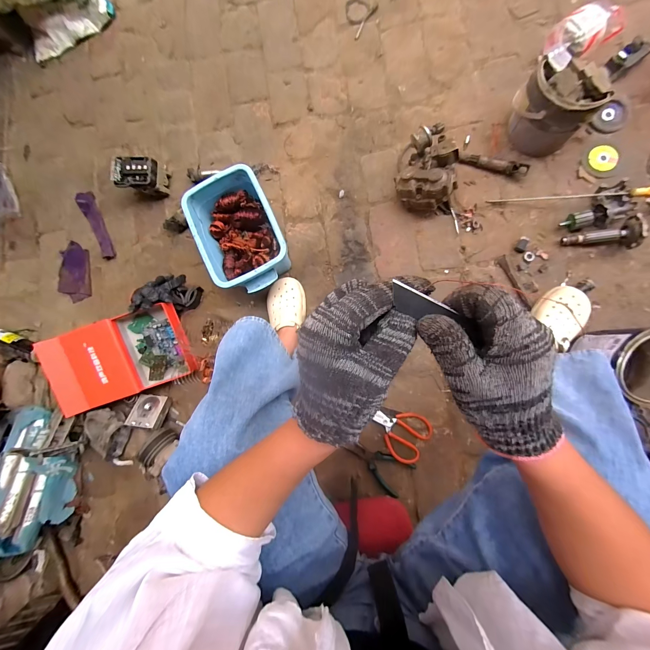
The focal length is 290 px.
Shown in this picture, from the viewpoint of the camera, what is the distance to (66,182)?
0.903 metres

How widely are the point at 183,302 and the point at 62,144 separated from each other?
68.2 cm

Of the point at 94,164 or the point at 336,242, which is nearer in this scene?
the point at 336,242

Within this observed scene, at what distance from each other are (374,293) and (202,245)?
62.2cm

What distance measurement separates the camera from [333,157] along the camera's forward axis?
81.1 cm

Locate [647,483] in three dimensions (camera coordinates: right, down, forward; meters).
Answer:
(0.317, 0.155, 0.281)

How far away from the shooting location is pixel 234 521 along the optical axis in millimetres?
250

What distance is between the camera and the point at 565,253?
708 mm

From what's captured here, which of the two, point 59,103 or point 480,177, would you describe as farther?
point 59,103

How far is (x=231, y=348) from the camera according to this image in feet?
1.514

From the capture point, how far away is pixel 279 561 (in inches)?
13.75

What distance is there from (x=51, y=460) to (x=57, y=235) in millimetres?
676

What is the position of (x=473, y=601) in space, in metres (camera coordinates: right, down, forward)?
(0.154, 0.286, 0.296)

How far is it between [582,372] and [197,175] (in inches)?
39.88

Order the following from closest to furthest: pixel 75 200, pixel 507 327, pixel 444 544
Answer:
pixel 507 327
pixel 444 544
pixel 75 200

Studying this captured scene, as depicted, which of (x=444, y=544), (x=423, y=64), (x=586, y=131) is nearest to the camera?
(x=444, y=544)

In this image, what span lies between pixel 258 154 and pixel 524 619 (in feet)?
3.358

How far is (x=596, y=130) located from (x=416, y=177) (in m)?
0.475

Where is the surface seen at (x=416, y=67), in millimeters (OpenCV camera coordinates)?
(254, -710, 789)

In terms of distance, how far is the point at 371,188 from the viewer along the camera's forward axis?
31.36 inches

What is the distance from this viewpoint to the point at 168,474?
323mm

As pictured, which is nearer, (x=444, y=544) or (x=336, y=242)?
(x=444, y=544)

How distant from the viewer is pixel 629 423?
0.336m
